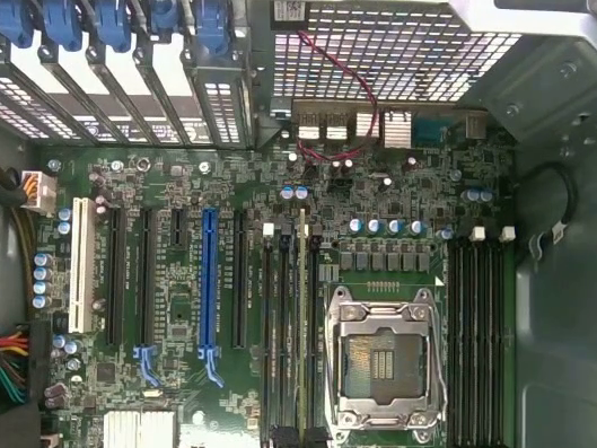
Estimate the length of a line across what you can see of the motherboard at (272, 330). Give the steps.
Real size ≈ 30.4 cm
Endpoints: (54, 340), (512, 320)
Apparent size = √((512 − 54)² + (340 − 320)²) = 458 px
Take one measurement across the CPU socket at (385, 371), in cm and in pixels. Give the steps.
Real size ≈ 8.3 cm
Endpoints: (385, 301), (385, 429)
Apparent size = 429 − 301 = 128 px
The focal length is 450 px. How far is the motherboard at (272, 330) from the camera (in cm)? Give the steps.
Distance = focal length × real size ÷ apparent size = 450 × 30.4 ÷ 458 = 29.9 cm
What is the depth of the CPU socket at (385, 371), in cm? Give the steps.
Distance = focal length × real size ÷ apparent size = 450 × 8.3 ÷ 128 = 29.2 cm
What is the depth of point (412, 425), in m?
0.290
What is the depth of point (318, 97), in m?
0.266
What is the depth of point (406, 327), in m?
0.292
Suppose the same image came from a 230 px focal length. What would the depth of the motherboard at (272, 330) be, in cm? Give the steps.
Distance = focal length × real size ÷ apparent size = 230 × 30.4 ÷ 458 = 15.3 cm
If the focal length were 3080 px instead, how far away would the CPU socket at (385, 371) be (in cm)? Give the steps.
Distance = focal length × real size ÷ apparent size = 3080 × 8.3 ÷ 128 = 199.7 cm
